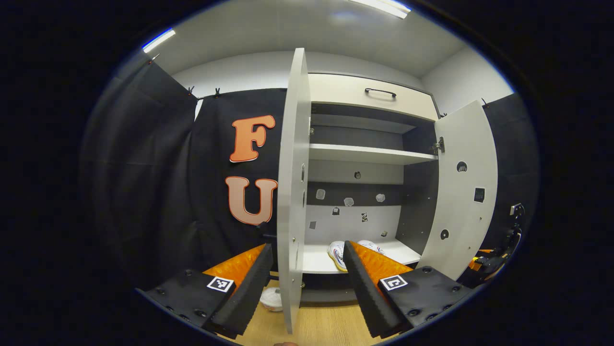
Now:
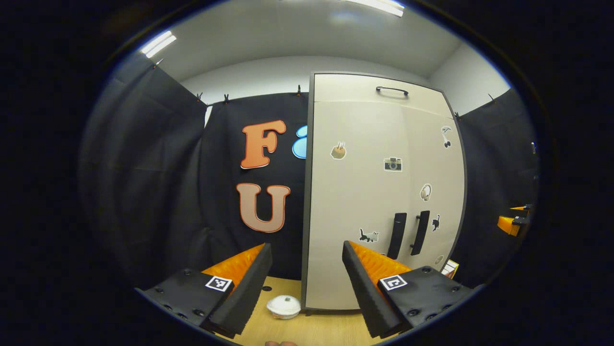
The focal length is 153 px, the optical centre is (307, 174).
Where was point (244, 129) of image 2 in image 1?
[234, 123]
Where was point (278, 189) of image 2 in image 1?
[266, 183]
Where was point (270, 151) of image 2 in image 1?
[259, 145]
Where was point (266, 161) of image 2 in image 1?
[255, 155]
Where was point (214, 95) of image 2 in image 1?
[205, 89]
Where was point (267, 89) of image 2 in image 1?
[259, 83]
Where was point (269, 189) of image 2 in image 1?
[258, 182]
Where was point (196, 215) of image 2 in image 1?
[186, 208]
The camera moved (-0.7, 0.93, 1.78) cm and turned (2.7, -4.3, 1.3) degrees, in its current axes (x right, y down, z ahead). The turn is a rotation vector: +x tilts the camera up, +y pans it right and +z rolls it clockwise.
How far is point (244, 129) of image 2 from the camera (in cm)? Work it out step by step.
Same point in image 1: (234, 123)
Lens distortion: too large to triangulate
Depth by eye: about 88.7 cm
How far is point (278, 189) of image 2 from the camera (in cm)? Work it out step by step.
Same point in image 1: (266, 183)
Lens distortion: small
With the camera's turn undone = (266, 183) rotated by (-2.7, 4.3, -1.3) degrees = (278, 191)
Disparity in y = 191 - 189 = 2 px, too small to triangulate
Depth by eye: about 82.1 cm
